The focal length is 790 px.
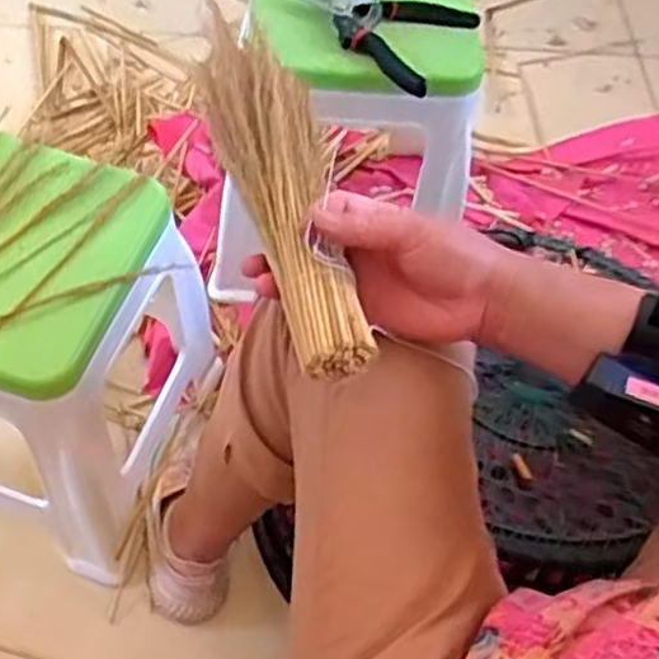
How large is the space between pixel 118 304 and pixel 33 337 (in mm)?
76

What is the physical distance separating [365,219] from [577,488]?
340 millimetres

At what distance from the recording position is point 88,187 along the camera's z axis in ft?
2.290

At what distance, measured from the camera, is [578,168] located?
1232 mm

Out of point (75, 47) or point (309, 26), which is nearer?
point (309, 26)

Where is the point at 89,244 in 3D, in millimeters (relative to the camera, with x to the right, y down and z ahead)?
(-206, -73, 673)

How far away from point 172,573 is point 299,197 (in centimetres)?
44.3

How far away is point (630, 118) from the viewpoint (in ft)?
4.320

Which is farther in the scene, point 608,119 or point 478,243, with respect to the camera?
point 608,119

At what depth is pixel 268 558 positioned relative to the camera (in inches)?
31.57

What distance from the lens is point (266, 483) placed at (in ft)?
2.061

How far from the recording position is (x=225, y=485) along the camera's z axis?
66.3 cm

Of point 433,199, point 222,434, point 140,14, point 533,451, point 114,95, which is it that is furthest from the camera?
point 140,14

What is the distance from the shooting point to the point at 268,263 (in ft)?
1.658

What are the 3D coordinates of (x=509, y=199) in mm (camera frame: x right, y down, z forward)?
(247, -177, 1184)

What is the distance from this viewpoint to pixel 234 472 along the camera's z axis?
0.648 m

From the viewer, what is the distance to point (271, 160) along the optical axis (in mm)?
510

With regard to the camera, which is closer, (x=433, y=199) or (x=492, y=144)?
(x=433, y=199)

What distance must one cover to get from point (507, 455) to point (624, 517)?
10.2cm

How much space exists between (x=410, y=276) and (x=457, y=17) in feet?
1.555

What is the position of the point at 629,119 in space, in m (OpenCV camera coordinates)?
(0.445, -0.310, 1.312)

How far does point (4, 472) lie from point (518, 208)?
0.780 m

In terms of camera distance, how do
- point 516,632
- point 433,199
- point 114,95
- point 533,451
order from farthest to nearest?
point 114,95
point 433,199
point 533,451
point 516,632
